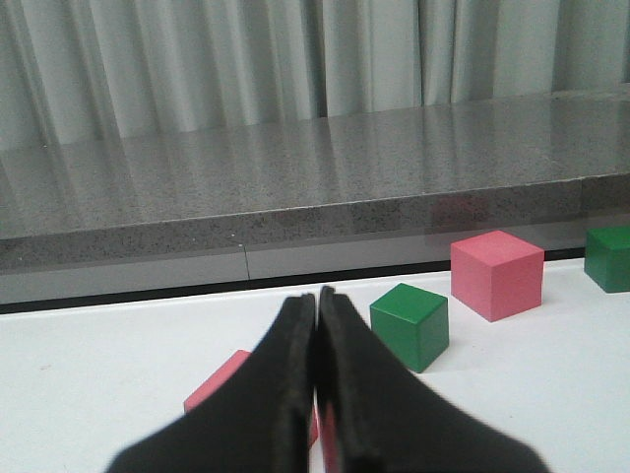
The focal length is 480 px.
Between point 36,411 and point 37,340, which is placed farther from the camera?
point 37,340

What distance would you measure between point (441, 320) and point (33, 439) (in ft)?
1.12

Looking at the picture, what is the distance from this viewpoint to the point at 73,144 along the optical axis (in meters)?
1.15

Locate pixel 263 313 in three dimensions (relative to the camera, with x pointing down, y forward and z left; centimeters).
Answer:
(10.7, 52.3, 5.7)

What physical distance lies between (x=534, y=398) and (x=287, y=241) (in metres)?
0.29

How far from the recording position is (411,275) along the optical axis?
564mm

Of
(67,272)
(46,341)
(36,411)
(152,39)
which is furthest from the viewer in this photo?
(152,39)

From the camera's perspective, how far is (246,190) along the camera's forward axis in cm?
61.8

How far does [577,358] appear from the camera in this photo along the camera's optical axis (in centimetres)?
40.3

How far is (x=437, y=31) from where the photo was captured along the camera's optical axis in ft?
3.46

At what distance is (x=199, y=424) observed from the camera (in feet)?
0.22

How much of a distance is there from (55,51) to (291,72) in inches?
20.60

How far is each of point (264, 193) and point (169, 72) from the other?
63.4 cm

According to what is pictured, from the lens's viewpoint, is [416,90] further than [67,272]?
Yes

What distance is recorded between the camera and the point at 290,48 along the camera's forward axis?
108.7 cm

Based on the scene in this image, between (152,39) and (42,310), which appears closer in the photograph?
(42,310)

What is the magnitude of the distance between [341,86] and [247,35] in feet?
0.77

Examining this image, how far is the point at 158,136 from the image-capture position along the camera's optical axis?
3.738ft

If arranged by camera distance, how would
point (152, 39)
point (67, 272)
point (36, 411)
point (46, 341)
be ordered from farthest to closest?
point (152, 39) → point (67, 272) → point (46, 341) → point (36, 411)

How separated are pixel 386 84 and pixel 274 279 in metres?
0.68

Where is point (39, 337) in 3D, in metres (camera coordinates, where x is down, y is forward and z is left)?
(0.133, 0.527, 0.299)

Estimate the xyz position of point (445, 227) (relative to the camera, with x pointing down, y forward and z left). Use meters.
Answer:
(0.014, 0.543, -0.146)

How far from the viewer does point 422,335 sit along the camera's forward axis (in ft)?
1.30
